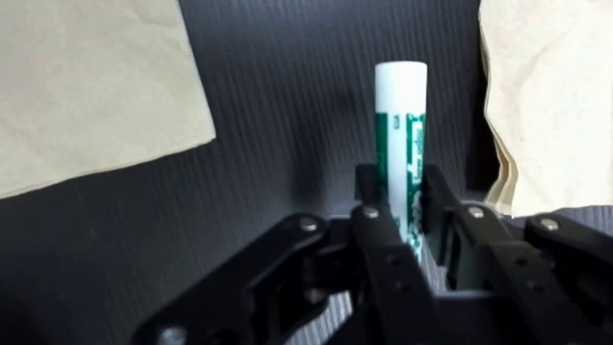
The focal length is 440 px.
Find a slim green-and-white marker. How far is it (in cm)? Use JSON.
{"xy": [401, 88], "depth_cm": 14.9}
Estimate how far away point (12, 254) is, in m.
0.196
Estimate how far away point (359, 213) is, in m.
0.128
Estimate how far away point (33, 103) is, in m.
0.184
